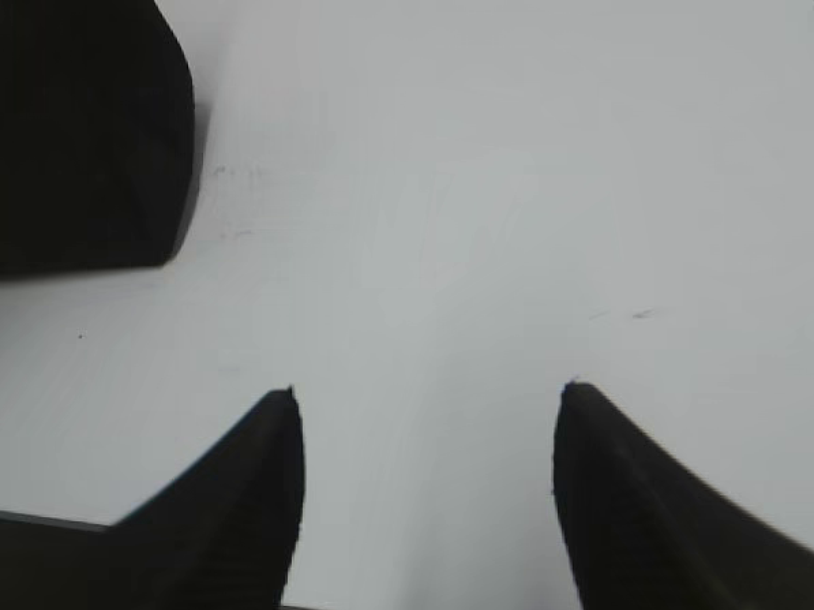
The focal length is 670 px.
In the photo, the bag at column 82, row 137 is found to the left of the gripper.
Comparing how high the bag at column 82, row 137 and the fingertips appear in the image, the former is higher.
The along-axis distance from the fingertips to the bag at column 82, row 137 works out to 26 cm.
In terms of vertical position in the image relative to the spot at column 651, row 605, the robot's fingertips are further up.
